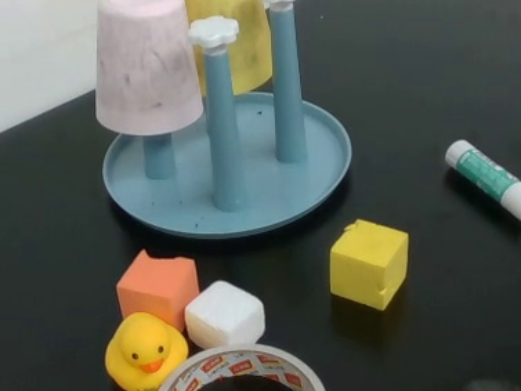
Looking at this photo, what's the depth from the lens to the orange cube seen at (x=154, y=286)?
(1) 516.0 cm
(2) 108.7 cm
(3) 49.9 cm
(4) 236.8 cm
(3)
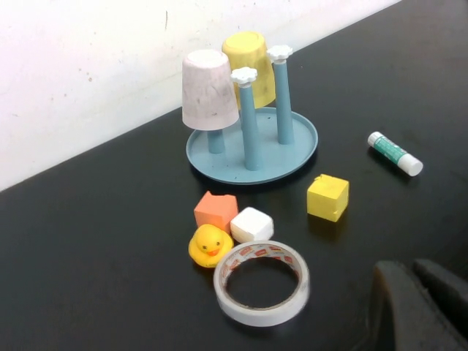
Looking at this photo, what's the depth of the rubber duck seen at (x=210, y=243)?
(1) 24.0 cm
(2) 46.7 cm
(2)
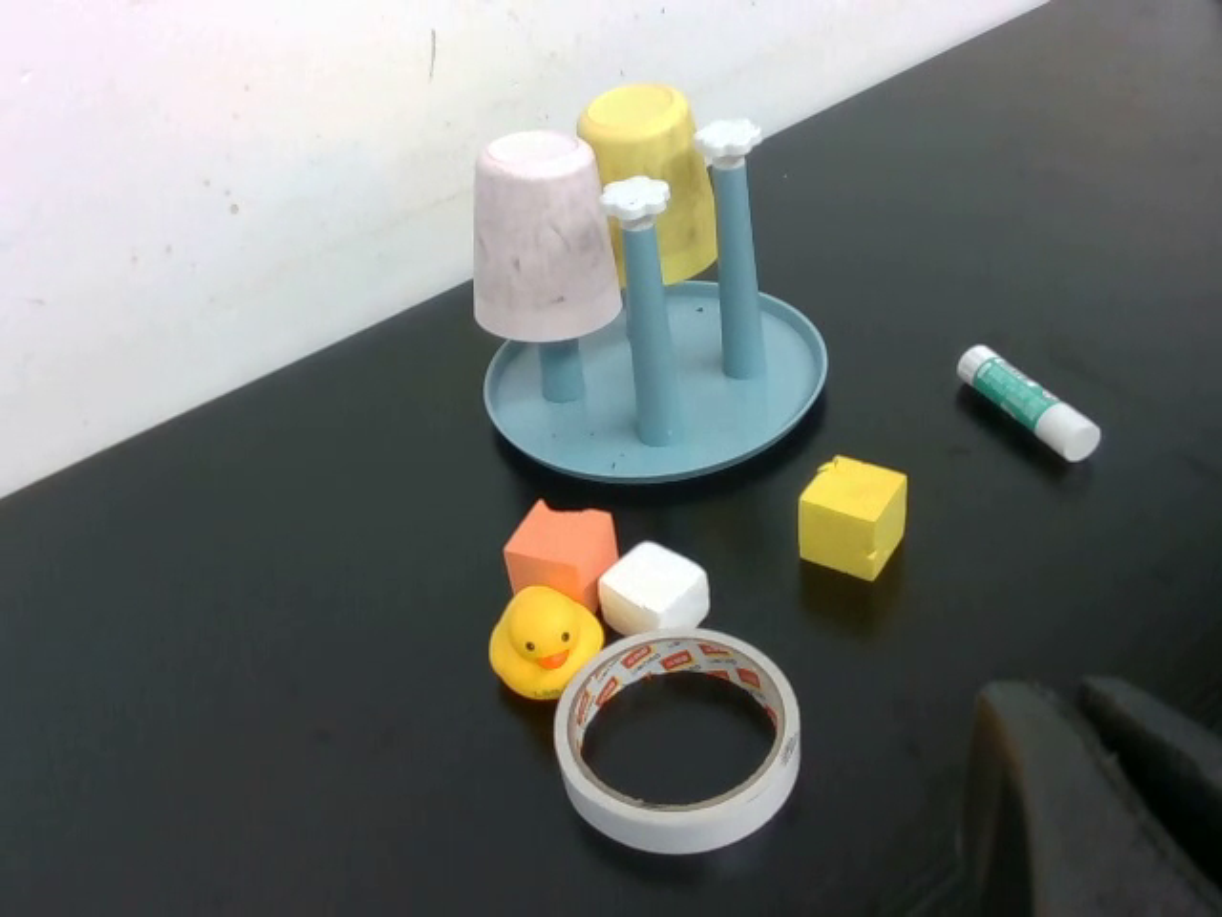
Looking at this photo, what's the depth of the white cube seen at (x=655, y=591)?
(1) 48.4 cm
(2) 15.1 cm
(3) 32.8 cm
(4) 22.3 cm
(1)
